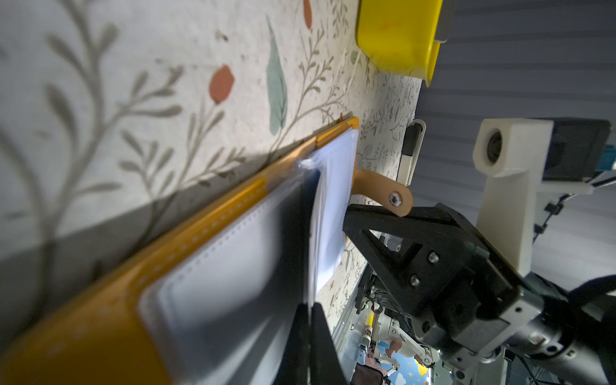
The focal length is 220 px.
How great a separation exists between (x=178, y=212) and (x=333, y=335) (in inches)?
11.09

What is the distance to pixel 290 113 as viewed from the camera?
0.280ft

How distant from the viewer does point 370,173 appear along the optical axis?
16.8cm

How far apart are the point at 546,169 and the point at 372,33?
4.64 inches

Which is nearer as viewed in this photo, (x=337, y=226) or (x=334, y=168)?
(x=334, y=168)

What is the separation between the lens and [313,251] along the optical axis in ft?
0.39

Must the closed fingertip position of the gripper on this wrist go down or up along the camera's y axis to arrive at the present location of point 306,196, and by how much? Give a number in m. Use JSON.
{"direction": "up", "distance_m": 0.049}

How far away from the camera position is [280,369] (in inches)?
2.43

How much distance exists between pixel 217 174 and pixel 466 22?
0.74m

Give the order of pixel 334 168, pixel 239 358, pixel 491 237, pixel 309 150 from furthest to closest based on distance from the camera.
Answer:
1. pixel 491 237
2. pixel 334 168
3. pixel 309 150
4. pixel 239 358

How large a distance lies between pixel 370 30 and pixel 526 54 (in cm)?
64.3

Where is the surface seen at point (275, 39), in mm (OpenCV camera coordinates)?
(-11, -46, 69)

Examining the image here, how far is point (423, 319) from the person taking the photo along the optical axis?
0.484 ft

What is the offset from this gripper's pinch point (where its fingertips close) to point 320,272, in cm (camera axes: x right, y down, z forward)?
(1.0, 0.1, 5.6)

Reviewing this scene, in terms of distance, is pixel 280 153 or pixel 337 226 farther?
pixel 337 226

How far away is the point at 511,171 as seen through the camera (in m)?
0.12

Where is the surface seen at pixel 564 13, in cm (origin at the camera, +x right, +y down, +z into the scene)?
(54.5, -35.7, 45.8)

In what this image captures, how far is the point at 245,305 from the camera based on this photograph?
0.07 m

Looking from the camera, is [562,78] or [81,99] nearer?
[81,99]

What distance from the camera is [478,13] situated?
0.52 m

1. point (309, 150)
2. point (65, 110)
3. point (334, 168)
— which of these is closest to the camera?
point (65, 110)

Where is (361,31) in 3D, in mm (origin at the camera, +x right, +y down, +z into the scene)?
(30, -84, 120)

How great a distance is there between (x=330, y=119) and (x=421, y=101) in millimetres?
621

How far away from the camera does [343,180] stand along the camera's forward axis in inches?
5.80

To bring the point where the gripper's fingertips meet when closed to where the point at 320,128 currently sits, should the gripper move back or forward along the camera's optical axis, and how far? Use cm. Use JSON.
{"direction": "forward", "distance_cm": 1.9}

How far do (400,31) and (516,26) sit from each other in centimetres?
64.7

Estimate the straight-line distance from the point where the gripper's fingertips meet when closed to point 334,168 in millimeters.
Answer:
75
